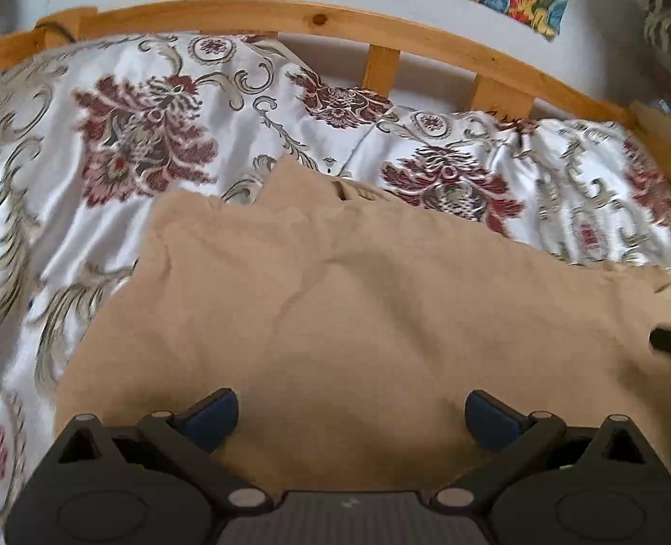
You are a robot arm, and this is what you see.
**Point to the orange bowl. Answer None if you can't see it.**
None

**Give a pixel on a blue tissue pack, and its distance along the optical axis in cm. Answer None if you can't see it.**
None

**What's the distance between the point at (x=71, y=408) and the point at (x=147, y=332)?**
5.8 cm

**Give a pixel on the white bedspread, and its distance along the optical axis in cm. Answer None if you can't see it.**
(x=166, y=120), 30.8 cm

